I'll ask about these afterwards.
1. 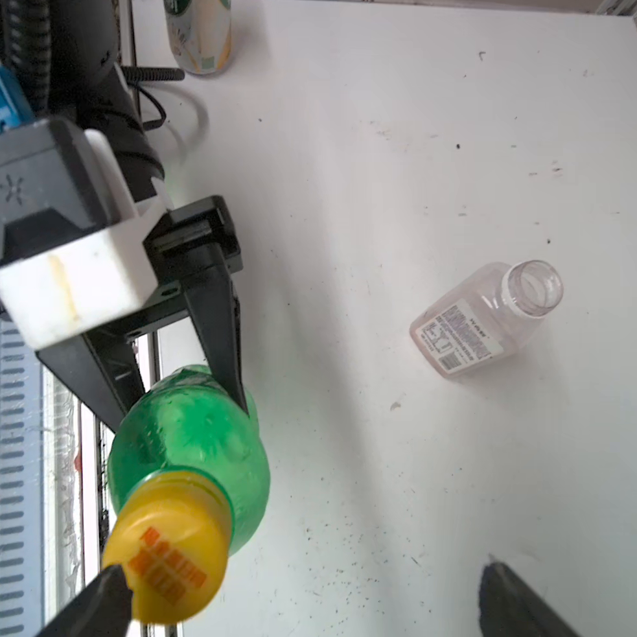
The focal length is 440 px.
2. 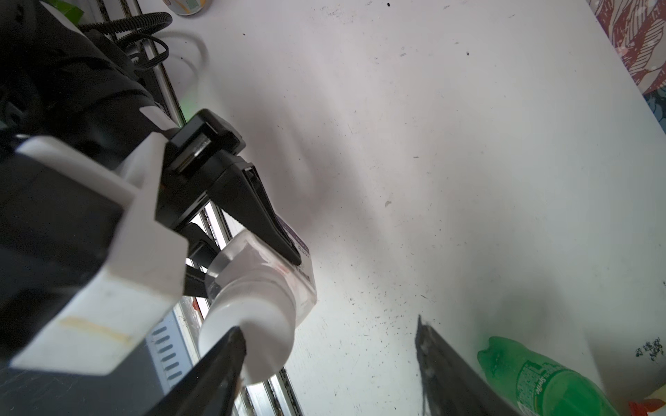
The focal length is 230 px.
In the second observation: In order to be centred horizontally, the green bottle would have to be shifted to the left.
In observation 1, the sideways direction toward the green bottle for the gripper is left.
